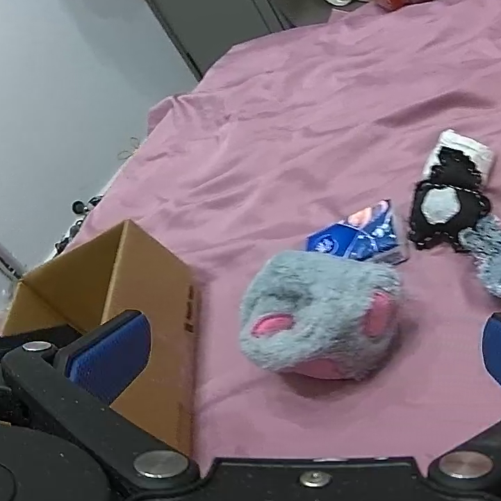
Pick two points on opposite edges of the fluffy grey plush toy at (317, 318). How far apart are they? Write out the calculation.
Real size ≈ 7.2 cm
Edges: (310, 375), (327, 254)
Apparent size = √((327 − 310)² + (375 − 254)²) = 122 px
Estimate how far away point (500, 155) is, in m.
0.359
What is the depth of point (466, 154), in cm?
34.0
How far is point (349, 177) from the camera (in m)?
0.453
